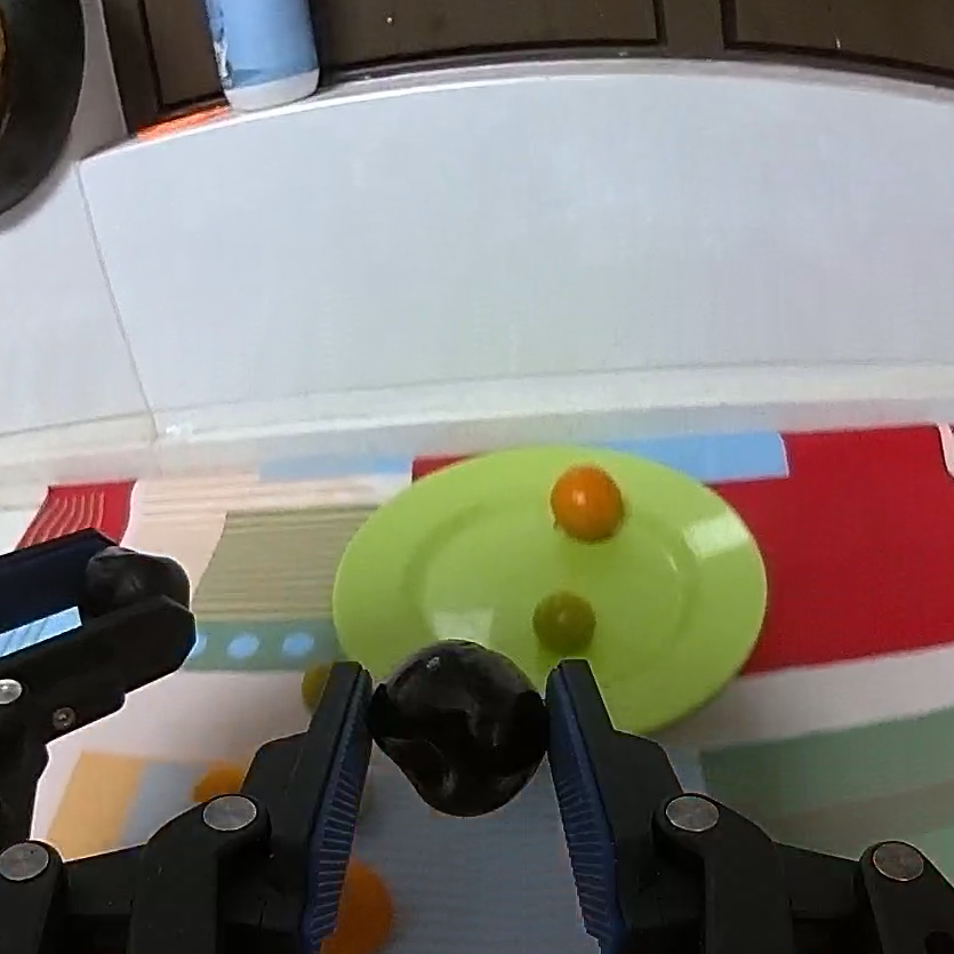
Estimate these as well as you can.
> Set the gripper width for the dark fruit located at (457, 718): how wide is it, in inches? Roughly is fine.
about 1 inch
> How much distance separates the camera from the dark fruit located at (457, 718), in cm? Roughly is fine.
about 11 centimetres
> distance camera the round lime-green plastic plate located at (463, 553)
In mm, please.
about 391 millimetres
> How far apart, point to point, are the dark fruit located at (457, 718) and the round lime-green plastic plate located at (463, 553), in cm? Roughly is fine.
about 28 centimetres
